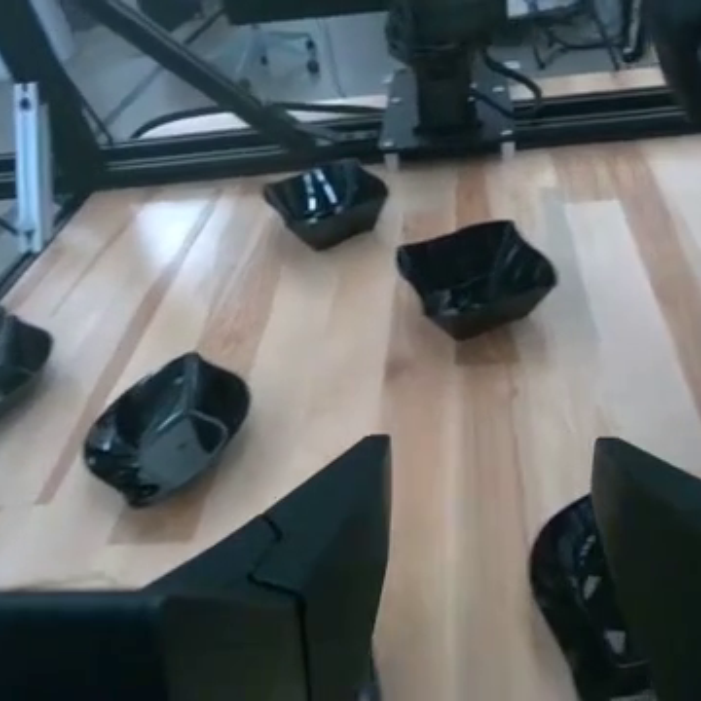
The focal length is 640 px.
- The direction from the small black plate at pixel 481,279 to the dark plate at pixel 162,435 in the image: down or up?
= down
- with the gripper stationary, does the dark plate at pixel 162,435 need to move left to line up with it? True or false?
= False.
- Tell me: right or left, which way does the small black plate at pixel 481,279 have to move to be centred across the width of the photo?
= left
